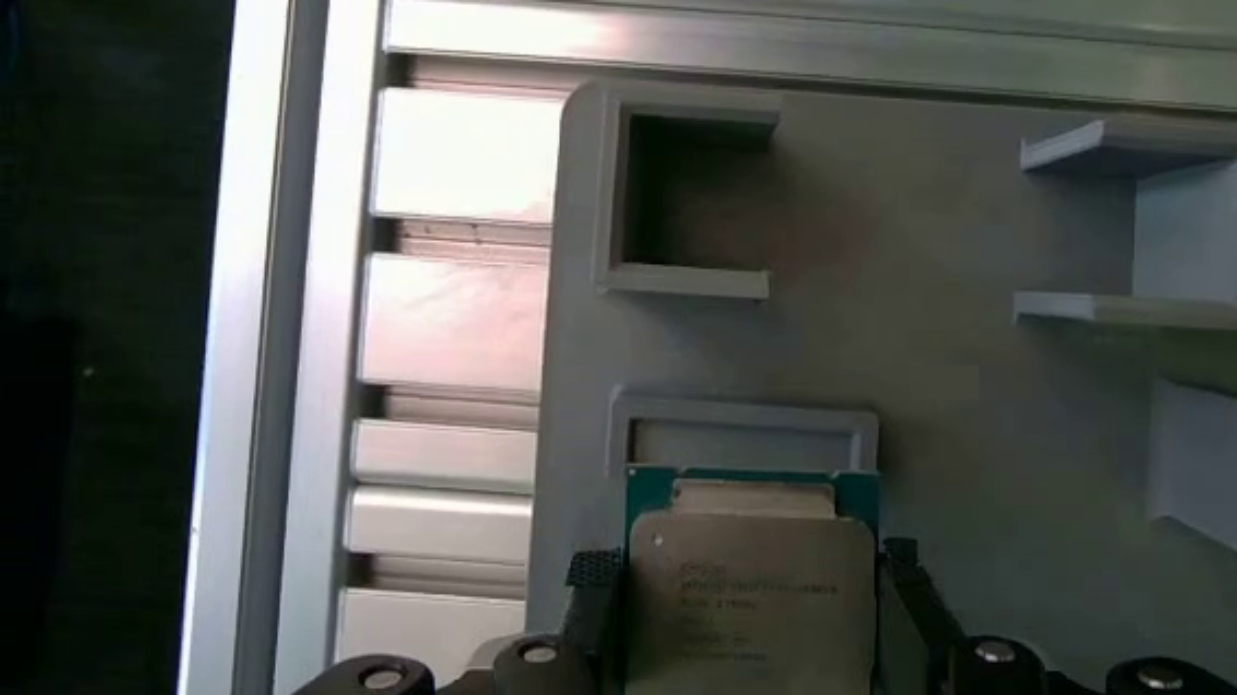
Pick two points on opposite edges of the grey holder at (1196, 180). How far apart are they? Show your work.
Actual span: about 3.9 cm
Edge pixels: (1137, 325), (1147, 120)
Apparent span = sqrt((1147 - 1137)^2 + (325 - 120)^2) = 205 px
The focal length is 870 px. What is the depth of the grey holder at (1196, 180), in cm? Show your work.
Distance from the camera = focal length * actual span / apparent span = 870 * 3.9 / 205 = 16.6 cm
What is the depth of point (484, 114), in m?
0.209
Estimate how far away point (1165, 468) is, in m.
0.196
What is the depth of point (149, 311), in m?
1.049
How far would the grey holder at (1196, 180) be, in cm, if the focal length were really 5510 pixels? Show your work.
Distance from the camera = focal length * actual span / apparent span = 5510 * 3.9 / 205 = 104.8 cm
